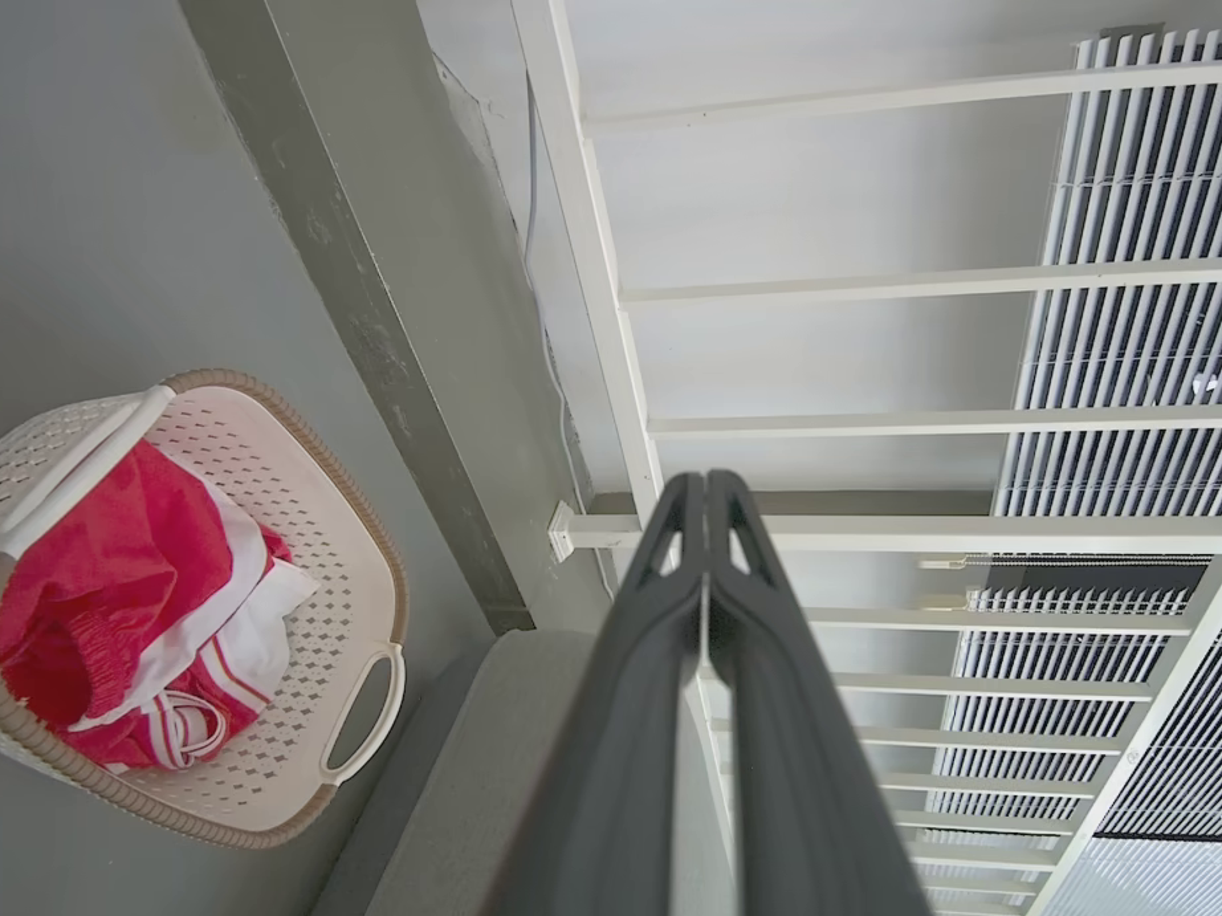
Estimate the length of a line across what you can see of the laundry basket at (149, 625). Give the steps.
Physical size ≈ 23.3 cm
Opposite edges: (25, 764), (318, 439)
Size in the image = √((318 - 25)² + (764 - 439)²) = 438 px
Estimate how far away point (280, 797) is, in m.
0.432
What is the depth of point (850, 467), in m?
1.176
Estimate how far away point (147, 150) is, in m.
0.470
